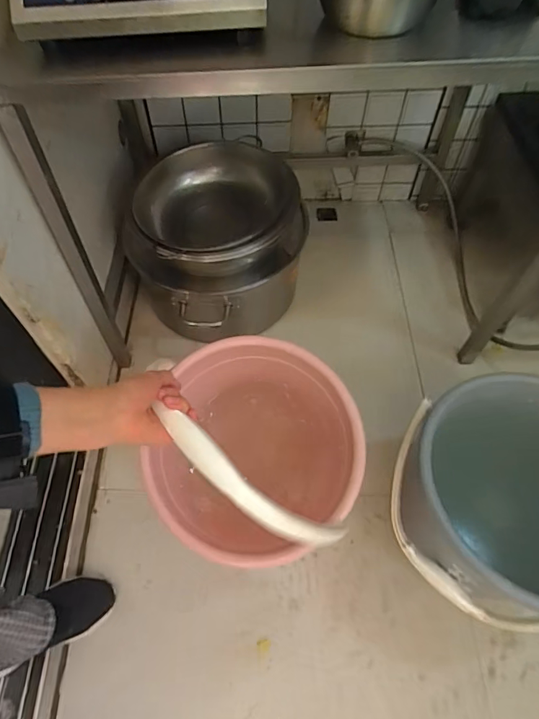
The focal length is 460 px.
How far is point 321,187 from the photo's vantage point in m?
1.456

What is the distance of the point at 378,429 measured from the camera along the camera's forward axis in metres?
1.165

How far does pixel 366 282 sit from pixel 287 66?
864 millimetres

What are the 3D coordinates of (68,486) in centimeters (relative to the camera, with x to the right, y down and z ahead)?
(-44.7, 28.0, 100.8)

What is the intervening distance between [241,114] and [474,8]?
2.331ft

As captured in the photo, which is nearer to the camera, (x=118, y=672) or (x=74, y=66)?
(x=74, y=66)

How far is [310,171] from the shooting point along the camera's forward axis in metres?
1.371

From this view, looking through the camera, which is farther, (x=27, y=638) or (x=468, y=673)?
(x=468, y=673)

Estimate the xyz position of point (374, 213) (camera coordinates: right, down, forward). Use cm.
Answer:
(32.7, -46.3, 145.4)

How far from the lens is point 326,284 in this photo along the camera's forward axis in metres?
1.386

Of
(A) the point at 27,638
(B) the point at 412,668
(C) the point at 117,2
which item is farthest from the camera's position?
(B) the point at 412,668

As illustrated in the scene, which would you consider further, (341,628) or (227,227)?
(227,227)

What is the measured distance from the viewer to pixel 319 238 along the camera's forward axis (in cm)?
144.6

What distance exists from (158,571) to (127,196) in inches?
37.23

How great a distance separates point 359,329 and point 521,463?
575 millimetres

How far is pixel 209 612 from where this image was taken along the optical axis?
933 mm

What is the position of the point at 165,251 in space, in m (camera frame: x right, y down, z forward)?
(-0.210, -0.219, 0.905)

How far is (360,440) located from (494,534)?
12.92 inches

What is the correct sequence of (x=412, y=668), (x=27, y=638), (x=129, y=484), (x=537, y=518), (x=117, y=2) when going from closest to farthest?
(x=117, y=2) → (x=27, y=638) → (x=537, y=518) → (x=412, y=668) → (x=129, y=484)

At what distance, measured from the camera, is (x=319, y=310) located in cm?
134.7

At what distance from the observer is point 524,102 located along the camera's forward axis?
1.114m

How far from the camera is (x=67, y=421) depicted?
419 millimetres

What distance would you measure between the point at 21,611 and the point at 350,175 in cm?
131.5
